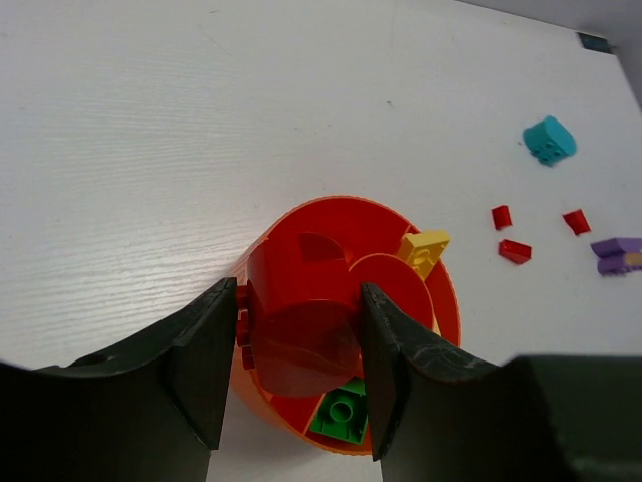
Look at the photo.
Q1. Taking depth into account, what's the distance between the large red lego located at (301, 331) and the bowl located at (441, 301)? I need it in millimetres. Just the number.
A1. 167

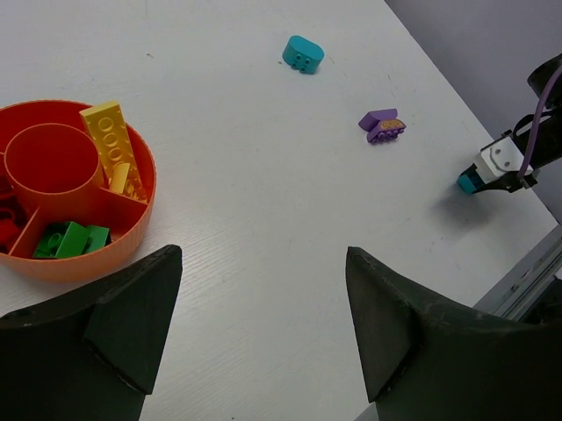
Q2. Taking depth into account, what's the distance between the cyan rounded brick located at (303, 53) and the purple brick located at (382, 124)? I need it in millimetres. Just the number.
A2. 171

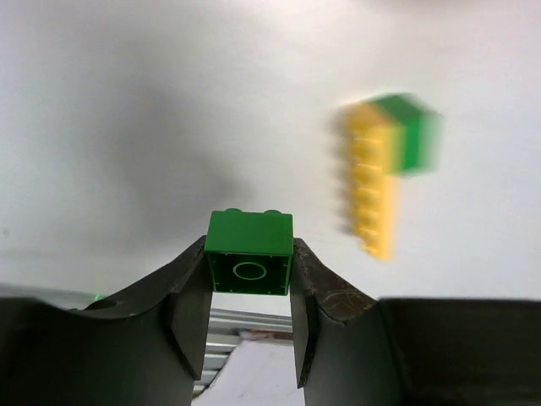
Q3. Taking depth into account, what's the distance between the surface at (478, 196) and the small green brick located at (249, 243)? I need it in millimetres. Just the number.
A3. 200

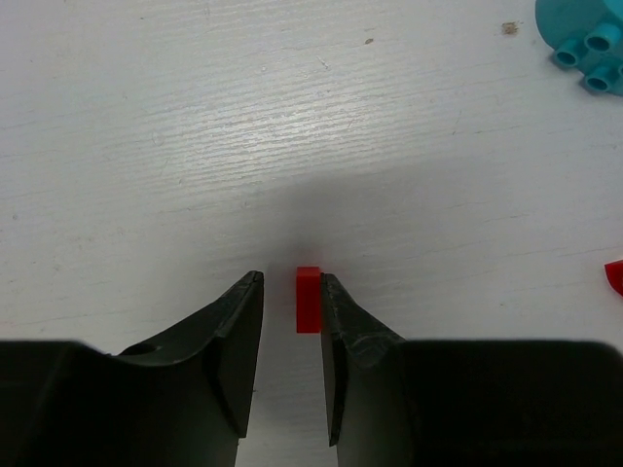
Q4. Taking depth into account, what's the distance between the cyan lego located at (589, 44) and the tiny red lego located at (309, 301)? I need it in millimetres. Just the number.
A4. 137

